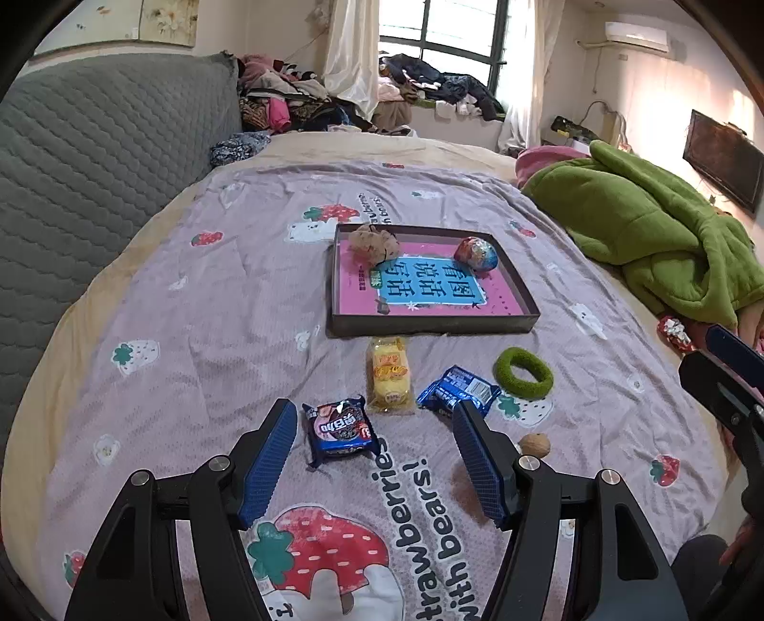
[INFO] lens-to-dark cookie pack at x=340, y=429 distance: 26.2 cm
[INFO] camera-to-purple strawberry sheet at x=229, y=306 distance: 38.1 cm
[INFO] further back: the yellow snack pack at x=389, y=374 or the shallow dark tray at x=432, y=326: the shallow dark tray
